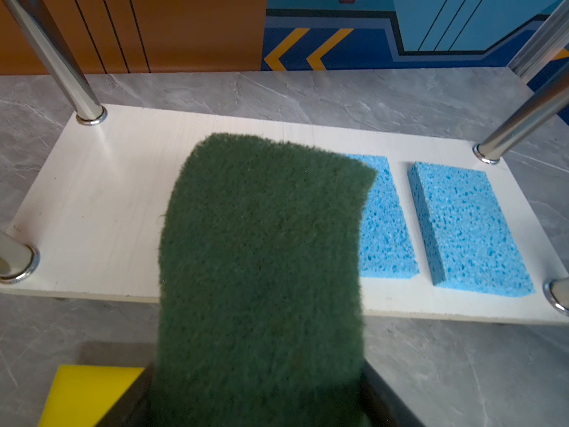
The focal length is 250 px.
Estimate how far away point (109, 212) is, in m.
0.222
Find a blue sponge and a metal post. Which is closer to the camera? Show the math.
Blue sponge: pixel (471, 248), depth ≈ 21.8 cm
Metal post: pixel (35, 25), depth ≈ 19.5 cm
Compare the depths: 19.5 < 21.8
Closer to the camera: metal post
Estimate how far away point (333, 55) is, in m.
0.483
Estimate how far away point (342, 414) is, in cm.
7.3
